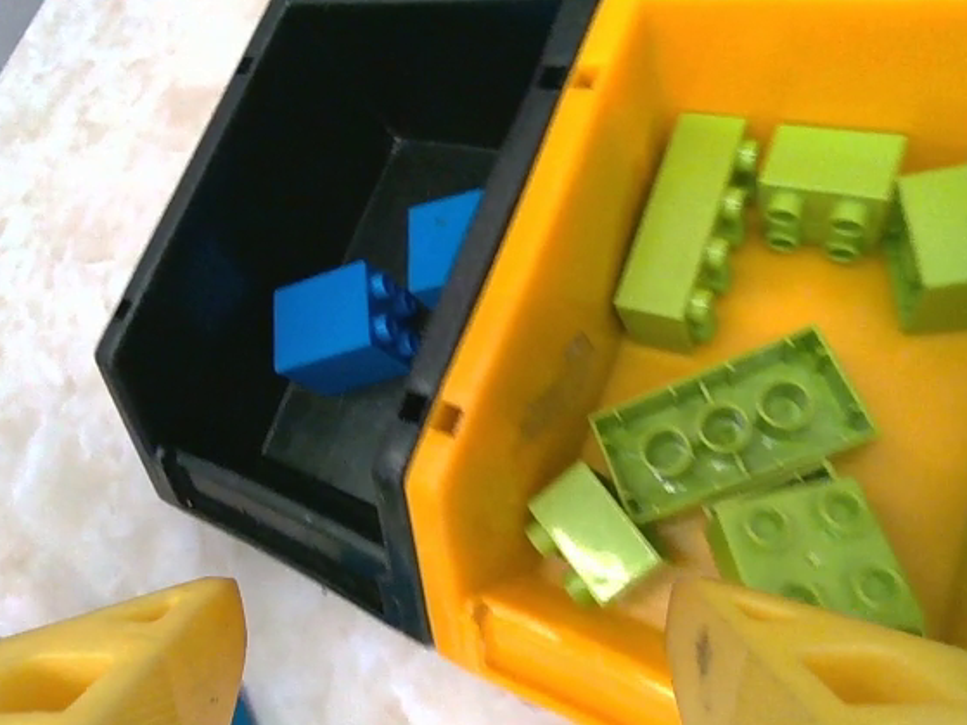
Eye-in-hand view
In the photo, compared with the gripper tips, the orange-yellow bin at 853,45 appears higher.
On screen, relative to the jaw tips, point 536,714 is lower.
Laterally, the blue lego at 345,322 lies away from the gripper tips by 4 cm to the left.
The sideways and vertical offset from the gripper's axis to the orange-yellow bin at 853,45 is 9 cm to the right and 7 cm up.
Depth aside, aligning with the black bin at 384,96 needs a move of 3 cm to the left and 5 cm up.
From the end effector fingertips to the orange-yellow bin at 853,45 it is 15 cm.
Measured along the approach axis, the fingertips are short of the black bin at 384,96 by 21 cm.
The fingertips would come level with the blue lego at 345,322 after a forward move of 14 cm.
